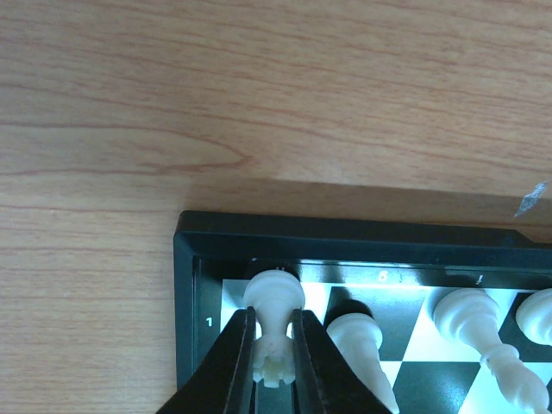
the depth at the spot at (x=269, y=158)? Answer in a sentence.

The spot at (x=269, y=158) has a depth from the camera of 10.1 centimeters.

How far is the spot at (x=323, y=115) from me, looking through this camera? Tell me briefly.

The camera depth at the spot at (x=323, y=115) is 9.7 centimeters.

Please tell me the depth of the spot at (x=266, y=380) as seen from the camera. Answer in a sentence.

The spot at (x=266, y=380) lies at roughly 8.1 centimeters from the camera.

